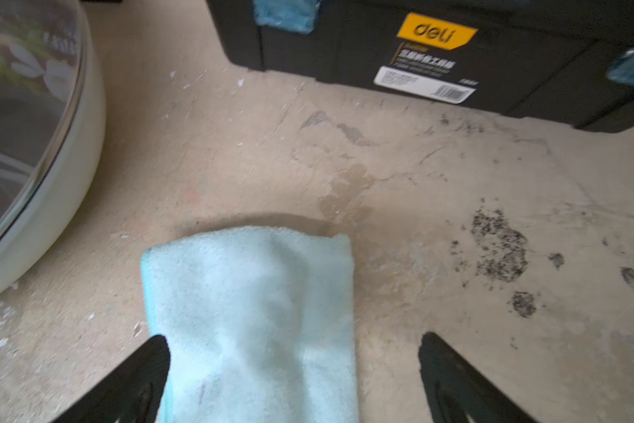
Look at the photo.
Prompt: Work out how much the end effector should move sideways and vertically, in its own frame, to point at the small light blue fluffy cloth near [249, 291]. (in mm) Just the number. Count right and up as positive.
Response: [-30, -40]

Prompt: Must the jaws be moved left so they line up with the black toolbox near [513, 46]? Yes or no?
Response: No.

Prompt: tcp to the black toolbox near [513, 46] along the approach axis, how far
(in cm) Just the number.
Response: 14.9

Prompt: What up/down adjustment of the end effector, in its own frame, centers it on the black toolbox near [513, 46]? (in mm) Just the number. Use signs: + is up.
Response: 101

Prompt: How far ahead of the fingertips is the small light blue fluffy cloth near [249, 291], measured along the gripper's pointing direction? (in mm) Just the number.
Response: 68

